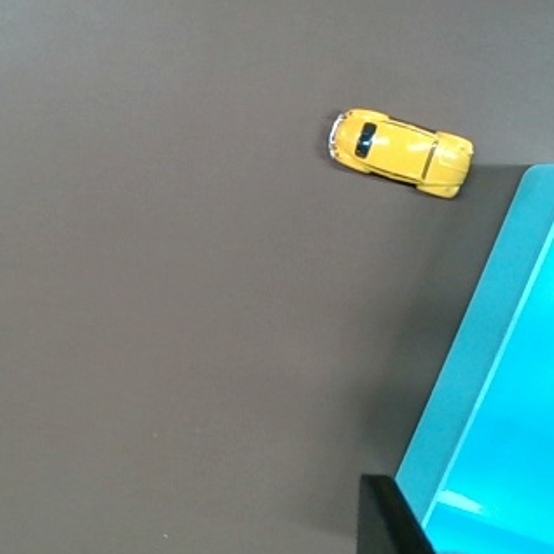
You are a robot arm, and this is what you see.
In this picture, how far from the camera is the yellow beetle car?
50.6 centimetres
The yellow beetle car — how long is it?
10.8 centimetres
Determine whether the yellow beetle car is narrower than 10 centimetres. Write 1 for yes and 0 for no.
1
